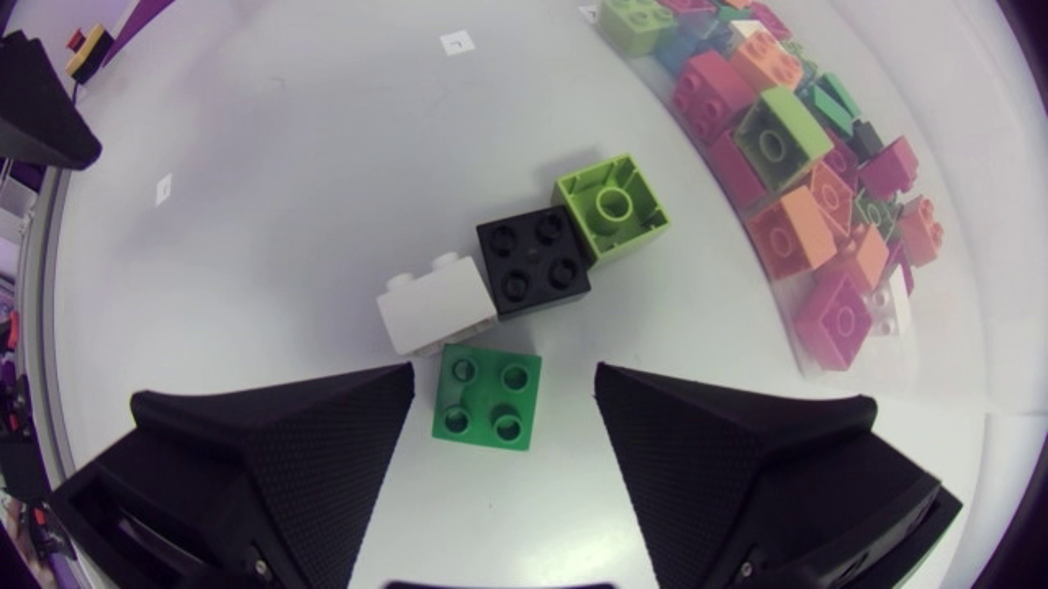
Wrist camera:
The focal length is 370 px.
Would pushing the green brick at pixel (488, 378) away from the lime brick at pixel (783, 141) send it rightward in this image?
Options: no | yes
no
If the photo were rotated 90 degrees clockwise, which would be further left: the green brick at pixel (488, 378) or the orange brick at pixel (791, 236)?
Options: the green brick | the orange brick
the green brick
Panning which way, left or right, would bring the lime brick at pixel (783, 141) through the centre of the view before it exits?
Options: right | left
right
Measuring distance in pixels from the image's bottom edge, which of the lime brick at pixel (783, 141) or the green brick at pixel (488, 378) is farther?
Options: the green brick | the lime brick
the lime brick
